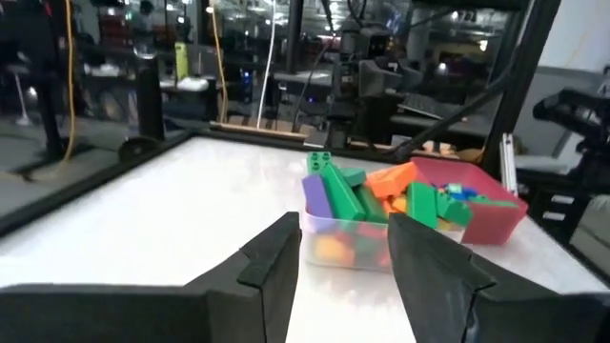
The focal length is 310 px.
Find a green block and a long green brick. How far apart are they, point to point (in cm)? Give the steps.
Green block: pixel (420, 193), depth ≈ 36.2 cm
Long green brick: pixel (348, 210), depth ≈ 34.3 cm
Difference across the image ≈ 8.9 cm
Depth difference = 36.2 − 34.3 = 1.9 cm
Straight-line distance = √(difference across the image² + depth difference²) = √(8.9² + 1.9²) = 9.1 cm
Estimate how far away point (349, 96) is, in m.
0.562
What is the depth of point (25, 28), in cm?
236.1
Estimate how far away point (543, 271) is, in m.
0.409
